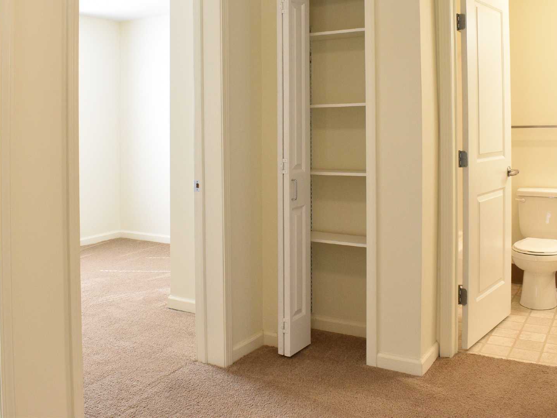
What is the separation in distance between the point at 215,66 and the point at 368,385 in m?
1.77

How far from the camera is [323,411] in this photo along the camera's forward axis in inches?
101

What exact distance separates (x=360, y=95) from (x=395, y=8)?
630 mm

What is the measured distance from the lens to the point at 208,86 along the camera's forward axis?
9.98 feet

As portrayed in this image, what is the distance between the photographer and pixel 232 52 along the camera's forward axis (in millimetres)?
3087

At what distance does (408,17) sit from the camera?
286 cm

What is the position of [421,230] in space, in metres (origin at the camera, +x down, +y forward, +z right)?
(0.11, 2.92, 0.71)

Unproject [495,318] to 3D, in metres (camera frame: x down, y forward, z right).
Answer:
(0.69, 3.67, 1.37)

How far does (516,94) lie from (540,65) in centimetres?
27

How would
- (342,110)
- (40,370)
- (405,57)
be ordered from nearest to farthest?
(40,370), (405,57), (342,110)

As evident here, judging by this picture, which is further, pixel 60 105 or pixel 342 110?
pixel 342 110

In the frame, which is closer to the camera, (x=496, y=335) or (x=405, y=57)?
(x=405, y=57)

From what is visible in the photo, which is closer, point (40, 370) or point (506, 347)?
point (40, 370)

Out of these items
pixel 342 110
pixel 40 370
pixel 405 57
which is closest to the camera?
pixel 40 370

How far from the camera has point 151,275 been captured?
5.18 meters

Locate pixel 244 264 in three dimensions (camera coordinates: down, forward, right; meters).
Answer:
(0.31, 3.26, -0.19)

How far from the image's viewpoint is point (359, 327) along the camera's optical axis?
3.54 meters

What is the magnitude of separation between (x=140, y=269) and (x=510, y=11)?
3.87 m

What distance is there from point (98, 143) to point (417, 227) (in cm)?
478

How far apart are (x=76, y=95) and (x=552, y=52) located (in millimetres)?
3828

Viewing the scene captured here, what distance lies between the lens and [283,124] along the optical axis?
3008 mm

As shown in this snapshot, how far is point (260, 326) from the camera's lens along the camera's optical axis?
341 centimetres

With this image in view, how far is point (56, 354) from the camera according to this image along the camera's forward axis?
2089mm
